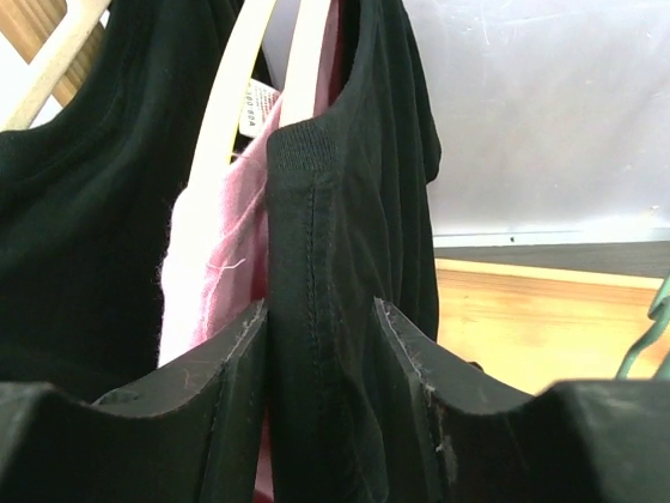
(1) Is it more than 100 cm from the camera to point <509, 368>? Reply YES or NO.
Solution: NO.
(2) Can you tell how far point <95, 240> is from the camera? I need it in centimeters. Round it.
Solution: Approx. 20 cm.
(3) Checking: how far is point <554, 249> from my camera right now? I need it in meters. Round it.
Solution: Approx. 0.68 m.
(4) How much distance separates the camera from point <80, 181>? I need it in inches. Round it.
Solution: Approx. 8 in.
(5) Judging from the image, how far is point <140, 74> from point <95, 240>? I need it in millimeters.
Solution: Approx. 101 mm.
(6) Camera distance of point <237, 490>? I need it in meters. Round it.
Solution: Approx. 0.09 m.
